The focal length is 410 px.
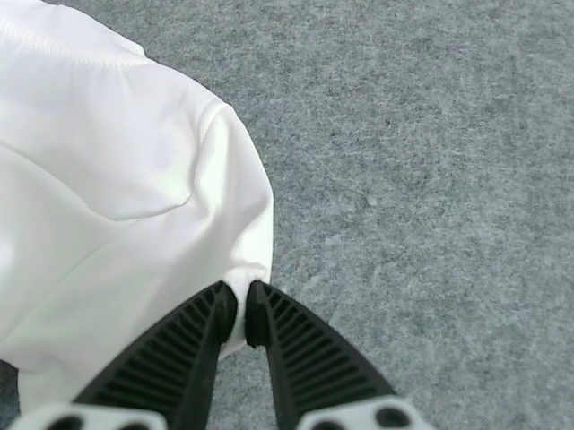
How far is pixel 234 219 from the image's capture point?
0.512 feet

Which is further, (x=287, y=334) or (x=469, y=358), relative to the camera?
(x=469, y=358)

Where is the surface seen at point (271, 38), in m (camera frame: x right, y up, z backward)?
(-0.005, 0.090, -0.212)

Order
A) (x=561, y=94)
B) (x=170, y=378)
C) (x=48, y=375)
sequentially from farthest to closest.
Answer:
(x=561, y=94), (x=48, y=375), (x=170, y=378)

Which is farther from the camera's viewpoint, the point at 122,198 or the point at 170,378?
the point at 122,198

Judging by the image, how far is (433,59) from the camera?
20.7 cm

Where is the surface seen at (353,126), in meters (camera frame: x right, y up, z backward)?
(0.035, 0.041, -0.195)

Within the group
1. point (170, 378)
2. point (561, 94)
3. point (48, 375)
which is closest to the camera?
point (170, 378)

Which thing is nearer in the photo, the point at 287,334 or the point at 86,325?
the point at 287,334

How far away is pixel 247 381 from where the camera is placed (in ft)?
0.51

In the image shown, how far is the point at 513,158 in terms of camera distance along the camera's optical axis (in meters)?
0.19

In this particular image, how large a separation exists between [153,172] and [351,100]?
100 millimetres

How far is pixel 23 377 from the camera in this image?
0.473 feet

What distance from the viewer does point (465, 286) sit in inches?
6.69

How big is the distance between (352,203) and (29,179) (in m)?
0.14

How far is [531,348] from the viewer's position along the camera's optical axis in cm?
16.2

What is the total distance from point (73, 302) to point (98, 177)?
5.0 centimetres

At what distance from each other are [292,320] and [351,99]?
0.420ft

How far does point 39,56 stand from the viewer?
18.8 centimetres

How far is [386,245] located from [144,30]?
6.49 inches

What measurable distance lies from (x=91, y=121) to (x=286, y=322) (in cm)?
12.8

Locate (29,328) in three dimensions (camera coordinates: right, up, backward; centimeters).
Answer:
(-8.9, -4.1, -14.5)

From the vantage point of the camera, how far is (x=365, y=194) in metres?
0.18
